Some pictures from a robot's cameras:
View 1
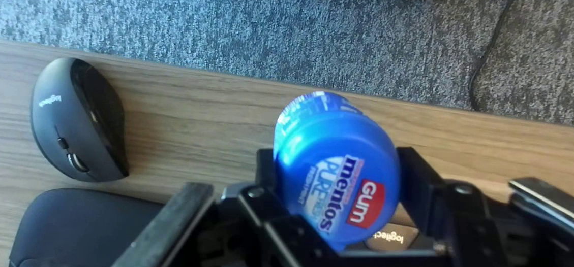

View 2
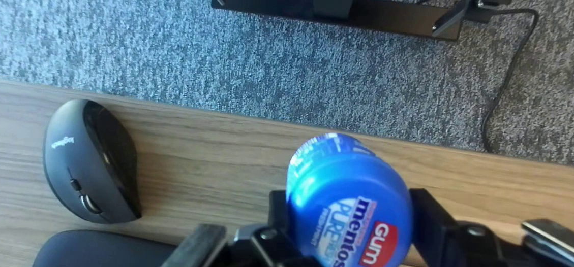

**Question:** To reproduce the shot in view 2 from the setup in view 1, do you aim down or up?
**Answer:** up

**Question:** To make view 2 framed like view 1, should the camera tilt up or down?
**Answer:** down

